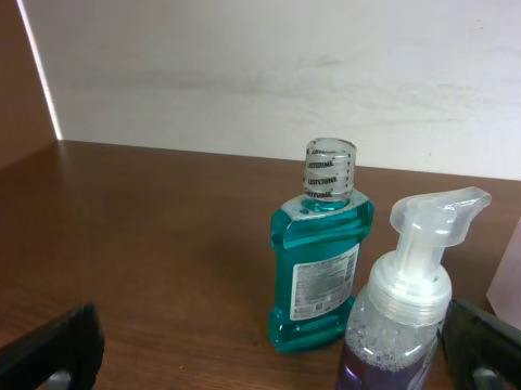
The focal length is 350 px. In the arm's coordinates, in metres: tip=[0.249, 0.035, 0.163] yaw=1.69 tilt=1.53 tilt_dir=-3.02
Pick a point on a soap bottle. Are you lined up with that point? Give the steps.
Soap bottle: at (405, 314)
Spot straight below the gripper: below the image
Gap right in the image ≈ 0.066 m
Gap up in the image ≈ 0.057 m
Image right, in the arm's axes = (cos(yaw), sin(yaw)) = (cos(1.69), sin(1.69)) = (-0.119, 0.993)
Image up, in the arm's axes = (-sin(yaw), cos(yaw)) = (-0.993, -0.119)
Move = gap right × image right + gap up × image up = 0.066 × (-0.119, 0.993) + 0.057 × (-0.993, -0.119) = (-0.064, 0.059) m
Target = tip + move = (0.249, 0.035) + (-0.064, 0.059) = (0.185, 0.094) m
Length of the move = √((-0.064)² + 0.059²) = 0.087 m
Lined up (within 0.02 m)? 0.087 ≥ 0.02, so no
